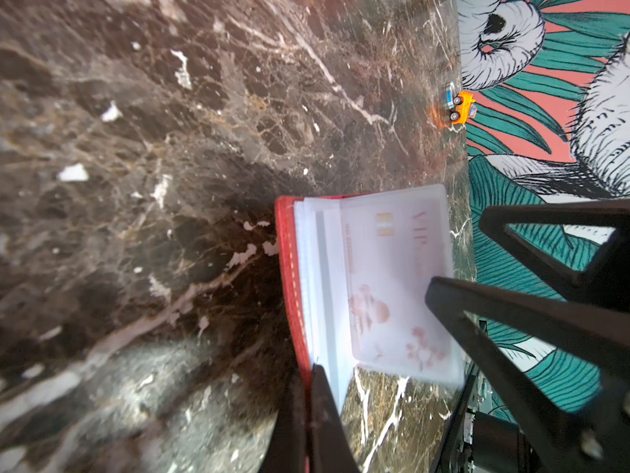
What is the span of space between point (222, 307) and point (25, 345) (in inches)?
2.12

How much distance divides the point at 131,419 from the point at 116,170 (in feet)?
0.234

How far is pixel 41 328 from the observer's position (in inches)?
2.58

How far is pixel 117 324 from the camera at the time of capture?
3.07 inches

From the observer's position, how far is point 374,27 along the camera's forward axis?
0.226 metres

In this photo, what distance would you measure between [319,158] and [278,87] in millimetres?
43

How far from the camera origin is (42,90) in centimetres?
6.6

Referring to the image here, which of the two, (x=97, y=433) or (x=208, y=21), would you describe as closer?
(x=97, y=433)

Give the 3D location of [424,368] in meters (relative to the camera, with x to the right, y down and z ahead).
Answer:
(0.053, 0.060, 0.132)

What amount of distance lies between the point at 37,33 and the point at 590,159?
0.738 metres

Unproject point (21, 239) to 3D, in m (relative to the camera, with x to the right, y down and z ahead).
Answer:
(-0.072, 0.001, 0.063)

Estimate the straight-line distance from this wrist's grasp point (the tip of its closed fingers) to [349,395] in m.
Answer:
0.096

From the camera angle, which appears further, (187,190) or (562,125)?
(562,125)

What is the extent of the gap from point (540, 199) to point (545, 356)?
1.015 ft

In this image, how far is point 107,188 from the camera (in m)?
0.076

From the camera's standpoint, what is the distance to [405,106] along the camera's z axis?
28.0cm

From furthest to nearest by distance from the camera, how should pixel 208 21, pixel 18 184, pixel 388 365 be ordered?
pixel 388 365, pixel 208 21, pixel 18 184

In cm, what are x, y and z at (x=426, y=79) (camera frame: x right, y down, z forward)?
(14.6, -19.3, 34.7)

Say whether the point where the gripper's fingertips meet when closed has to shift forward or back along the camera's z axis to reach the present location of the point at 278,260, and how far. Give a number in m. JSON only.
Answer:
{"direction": "forward", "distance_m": 0.033}

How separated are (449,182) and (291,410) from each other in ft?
1.404

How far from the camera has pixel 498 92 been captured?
22.85 inches

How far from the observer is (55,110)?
0.223 ft

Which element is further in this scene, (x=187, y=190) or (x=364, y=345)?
(x=364, y=345)

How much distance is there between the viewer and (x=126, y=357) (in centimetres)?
8.0

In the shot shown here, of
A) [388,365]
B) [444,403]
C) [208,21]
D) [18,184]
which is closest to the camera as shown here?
[18,184]

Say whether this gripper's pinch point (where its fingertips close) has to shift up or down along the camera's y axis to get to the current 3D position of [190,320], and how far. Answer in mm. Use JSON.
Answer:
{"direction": "up", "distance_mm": 20}

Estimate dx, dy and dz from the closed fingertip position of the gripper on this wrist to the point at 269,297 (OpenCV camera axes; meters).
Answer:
(-0.019, -0.021, 0.028)
